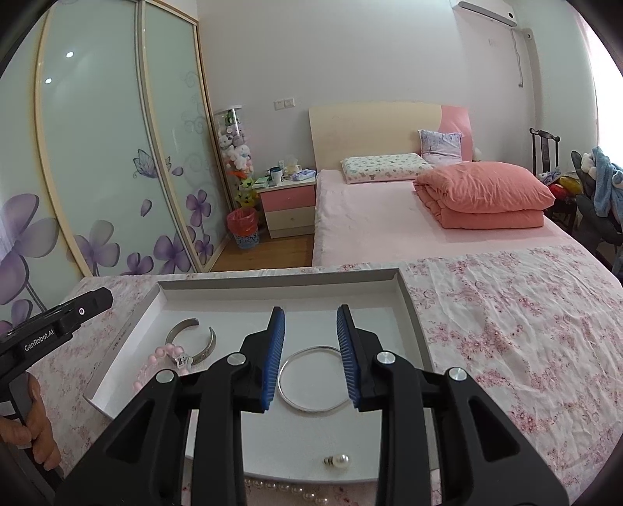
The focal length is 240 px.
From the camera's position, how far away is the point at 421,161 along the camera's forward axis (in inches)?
63.61

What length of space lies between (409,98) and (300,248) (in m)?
1.651

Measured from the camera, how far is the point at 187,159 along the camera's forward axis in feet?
5.065

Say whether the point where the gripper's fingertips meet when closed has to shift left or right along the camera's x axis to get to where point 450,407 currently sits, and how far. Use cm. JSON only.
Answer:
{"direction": "right", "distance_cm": 4.1}

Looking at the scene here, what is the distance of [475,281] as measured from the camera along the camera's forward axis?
261 mm

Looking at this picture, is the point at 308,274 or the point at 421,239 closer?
the point at 308,274

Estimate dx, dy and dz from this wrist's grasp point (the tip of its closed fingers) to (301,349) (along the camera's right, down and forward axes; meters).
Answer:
(-0.010, 0.058, 0.094)

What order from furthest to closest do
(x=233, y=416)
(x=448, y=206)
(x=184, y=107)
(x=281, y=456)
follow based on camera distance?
(x=184, y=107) → (x=448, y=206) → (x=281, y=456) → (x=233, y=416)

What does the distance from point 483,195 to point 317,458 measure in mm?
1103

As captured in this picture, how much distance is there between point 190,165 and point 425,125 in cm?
198.7

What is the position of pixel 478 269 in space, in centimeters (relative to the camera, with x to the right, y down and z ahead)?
(23.6, 2.3, 27.9)

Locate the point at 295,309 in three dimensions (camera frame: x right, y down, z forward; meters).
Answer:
(-0.018, 0.065, 0.271)

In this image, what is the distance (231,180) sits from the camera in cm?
204.7

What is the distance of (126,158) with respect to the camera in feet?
3.141

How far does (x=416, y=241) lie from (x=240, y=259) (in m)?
1.377

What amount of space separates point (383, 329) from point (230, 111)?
2077 millimetres

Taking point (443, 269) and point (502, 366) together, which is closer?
point (502, 366)

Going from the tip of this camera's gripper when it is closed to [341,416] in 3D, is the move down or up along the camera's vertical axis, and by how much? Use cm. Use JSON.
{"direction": "down", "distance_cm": 9.4}

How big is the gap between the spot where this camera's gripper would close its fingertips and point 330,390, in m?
0.097

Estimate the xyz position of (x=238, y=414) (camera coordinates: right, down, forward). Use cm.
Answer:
(-2.1, 4.6, 5.5)

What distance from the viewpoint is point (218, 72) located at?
1626 millimetres

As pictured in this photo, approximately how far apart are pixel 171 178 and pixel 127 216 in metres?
0.475

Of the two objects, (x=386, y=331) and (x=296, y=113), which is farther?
(x=296, y=113)

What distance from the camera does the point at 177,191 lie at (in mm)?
1437

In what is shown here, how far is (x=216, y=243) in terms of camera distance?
1959 mm

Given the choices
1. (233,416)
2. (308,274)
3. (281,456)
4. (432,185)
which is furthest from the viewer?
(432,185)

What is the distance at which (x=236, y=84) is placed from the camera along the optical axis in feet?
5.569
